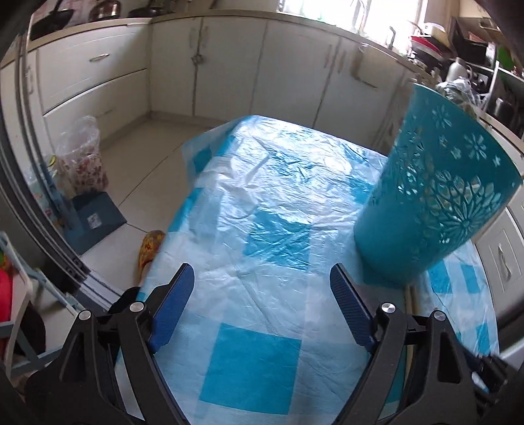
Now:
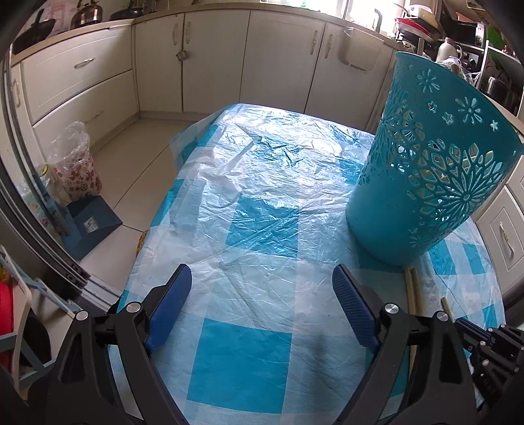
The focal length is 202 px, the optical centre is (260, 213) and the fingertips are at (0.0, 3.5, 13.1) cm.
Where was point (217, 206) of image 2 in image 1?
[235, 217]
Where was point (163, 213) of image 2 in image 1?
[182, 219]
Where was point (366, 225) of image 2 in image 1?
[372, 243]
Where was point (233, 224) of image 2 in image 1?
[250, 235]
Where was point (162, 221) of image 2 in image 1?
[181, 227]
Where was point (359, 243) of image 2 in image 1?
[364, 259]
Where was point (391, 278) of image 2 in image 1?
[392, 293]
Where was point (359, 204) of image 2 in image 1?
[366, 223]
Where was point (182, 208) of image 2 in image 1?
[202, 216]
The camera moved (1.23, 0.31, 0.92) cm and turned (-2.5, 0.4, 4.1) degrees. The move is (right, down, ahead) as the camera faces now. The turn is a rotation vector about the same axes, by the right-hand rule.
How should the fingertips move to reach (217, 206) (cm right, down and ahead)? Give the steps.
Same point in image 1: (235, 217)
Lens distortion: small
Without the rotation = (235, 217) rotated by (2.5, -0.4, -4.1) degrees = (234, 210)
Parallax in x = 234 - 217 = 17 px
Pixels from centre = 234 - 260 = -26 px
Depth = (focal length * move right - pixels from centre * move ahead) / parallax = (202 * 1.23 - (-26) * 0.92) / 17 = (248.46 - (-23.92)) / 17 = 272.38 / 17 = 16.0 cm
Right of the camera = (x - centre x) * depth / focal length = (217 - 260) * 16.0 / 202 = -3.4 cm
Down from the camera = (y - centre y) * depth / focal length = (206 - 213) * 16.0 / 202 = -0.6 cm
From the fingertips = (right, down, depth) - fingertips = (-3.4, -0.6, 16.0) - (0.0, 3.5, 13.1) = (-3.4, -4.1, 2.9) cm
Would closing now pinch that exact spot? no
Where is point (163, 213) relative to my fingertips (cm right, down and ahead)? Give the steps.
Same point in image 1: (182, 219)
Lens distortion: too large to triangulate
Depth by eye: about 15.0 cm
Right of the camera: about -7.8 cm
Down from the camera: about 0.0 cm
From the fingertips = (right, down, depth) - fingertips = (-7.8, 0.0, 15.0) - (0.0, 3.5, 13.1) = (-7.8, -3.5, 1.9) cm
Would closing now pinch that exact spot? no
